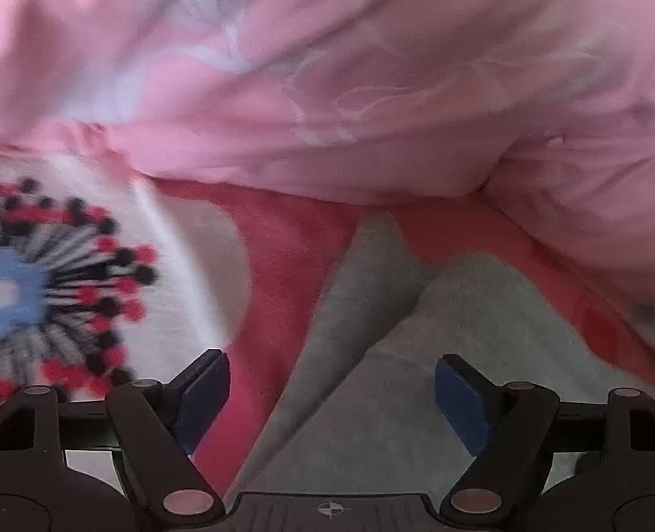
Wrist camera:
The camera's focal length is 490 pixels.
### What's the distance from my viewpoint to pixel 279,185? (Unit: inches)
9.3in.

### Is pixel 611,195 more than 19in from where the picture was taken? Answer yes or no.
No.

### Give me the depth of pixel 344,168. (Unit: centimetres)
23.2cm.

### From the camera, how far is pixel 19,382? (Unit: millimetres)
149mm.

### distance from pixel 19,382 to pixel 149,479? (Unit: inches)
4.6in.

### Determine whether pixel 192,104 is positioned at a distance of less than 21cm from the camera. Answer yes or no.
Yes.

